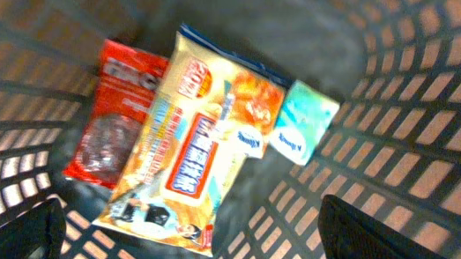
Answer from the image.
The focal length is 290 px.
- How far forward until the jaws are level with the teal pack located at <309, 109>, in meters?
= 0.199
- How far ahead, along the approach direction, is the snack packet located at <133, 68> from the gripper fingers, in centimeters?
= 21.2
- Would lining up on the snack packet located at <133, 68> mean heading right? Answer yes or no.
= no
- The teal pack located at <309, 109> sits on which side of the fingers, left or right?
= right
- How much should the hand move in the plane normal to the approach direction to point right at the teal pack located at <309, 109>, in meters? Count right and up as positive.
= [0.122, -0.058]
